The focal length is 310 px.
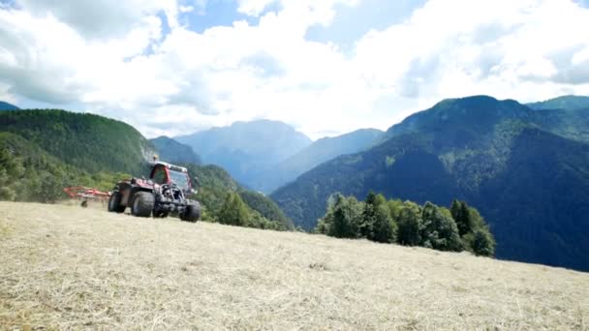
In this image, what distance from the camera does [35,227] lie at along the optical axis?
7121 millimetres

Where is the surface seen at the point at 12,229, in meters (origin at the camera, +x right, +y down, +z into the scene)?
(-5.83, 1.33, 6.51)

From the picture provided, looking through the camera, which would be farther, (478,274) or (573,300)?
(478,274)

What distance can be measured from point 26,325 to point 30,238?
395 centimetres

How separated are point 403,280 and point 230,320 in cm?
439

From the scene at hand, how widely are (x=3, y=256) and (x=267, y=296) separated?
3.97 m

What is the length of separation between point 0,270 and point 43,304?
4.41 ft

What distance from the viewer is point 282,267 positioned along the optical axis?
21.0ft

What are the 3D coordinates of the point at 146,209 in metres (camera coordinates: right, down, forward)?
(-6.44, 1.92, 13.73)

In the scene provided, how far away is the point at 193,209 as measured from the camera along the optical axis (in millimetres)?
15562

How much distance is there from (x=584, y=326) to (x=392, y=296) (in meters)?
2.64

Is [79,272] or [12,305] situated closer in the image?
[12,305]

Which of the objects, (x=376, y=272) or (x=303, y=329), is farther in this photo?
(x=376, y=272)

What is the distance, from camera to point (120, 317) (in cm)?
329

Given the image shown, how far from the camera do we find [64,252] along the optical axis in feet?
17.2

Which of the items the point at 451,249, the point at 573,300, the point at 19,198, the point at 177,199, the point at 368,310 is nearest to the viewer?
the point at 368,310

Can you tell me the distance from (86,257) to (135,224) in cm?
574

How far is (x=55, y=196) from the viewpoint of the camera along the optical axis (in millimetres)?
52375

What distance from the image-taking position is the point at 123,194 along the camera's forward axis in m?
15.8

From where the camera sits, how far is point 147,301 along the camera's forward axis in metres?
3.74

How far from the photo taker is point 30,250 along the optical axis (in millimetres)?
5152

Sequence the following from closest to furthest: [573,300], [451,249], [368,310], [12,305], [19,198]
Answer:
[12,305]
[368,310]
[573,300]
[451,249]
[19,198]

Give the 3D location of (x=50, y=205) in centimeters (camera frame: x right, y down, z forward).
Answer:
(-1162, 192, 1502)
